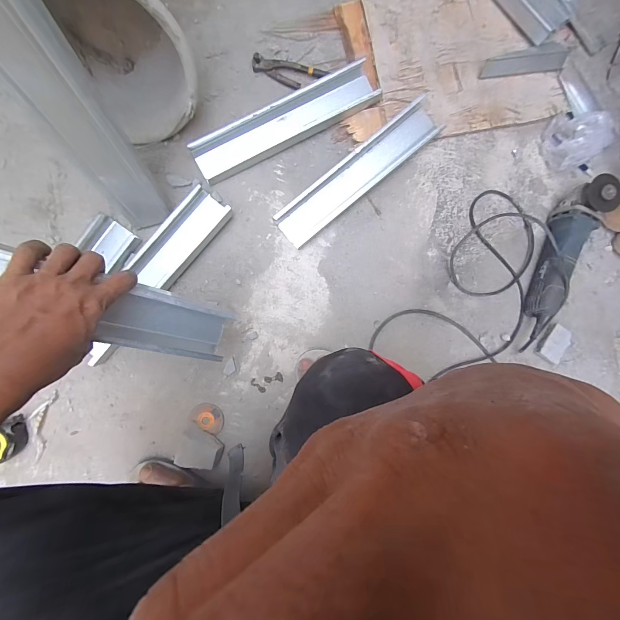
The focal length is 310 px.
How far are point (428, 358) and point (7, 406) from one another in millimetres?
617

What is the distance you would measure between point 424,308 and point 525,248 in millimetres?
255

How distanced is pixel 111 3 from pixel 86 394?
0.68m

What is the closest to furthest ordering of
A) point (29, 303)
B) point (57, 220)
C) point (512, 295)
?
point (29, 303) → point (57, 220) → point (512, 295)

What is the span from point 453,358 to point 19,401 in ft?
2.14

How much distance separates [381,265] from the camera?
0.63 meters

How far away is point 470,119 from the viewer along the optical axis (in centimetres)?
64.0

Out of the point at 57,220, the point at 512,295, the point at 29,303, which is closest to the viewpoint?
the point at 29,303

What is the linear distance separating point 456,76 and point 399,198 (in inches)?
11.11

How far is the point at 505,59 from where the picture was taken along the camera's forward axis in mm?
651

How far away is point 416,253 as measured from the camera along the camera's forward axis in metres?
0.64

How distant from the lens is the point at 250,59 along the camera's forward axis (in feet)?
2.05

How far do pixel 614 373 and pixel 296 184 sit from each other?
2.560 ft

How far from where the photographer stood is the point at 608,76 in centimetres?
69.3

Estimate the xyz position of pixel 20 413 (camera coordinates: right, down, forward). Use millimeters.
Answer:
(-521, 187, 560)

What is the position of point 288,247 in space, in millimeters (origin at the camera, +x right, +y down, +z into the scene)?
(-43, -124, 616)

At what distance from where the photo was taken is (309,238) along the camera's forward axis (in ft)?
2.03

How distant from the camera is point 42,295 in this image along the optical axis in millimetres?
270

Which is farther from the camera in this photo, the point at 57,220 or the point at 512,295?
the point at 512,295

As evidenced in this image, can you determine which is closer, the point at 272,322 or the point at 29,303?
the point at 29,303

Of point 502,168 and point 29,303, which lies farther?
point 502,168

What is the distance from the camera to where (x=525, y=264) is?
65.1 centimetres

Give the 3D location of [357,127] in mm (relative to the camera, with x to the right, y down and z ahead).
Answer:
(96, -369, 627)
